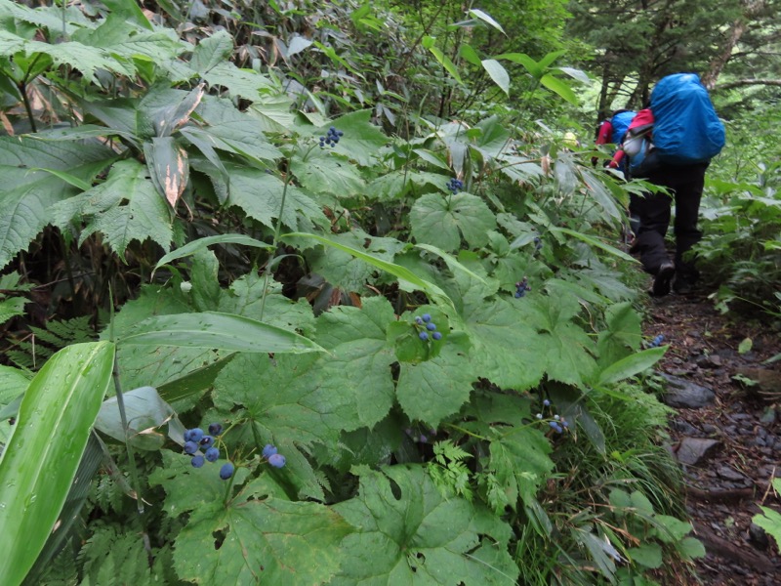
The camera sees the spot at (589,462) at a depth of 5.3 ft.
Along the camera's viewing axis, the black hiking pants is 10.8 ft out.
Relative to the camera, the spot at (738,252) sits at a depth of 10.3 ft.
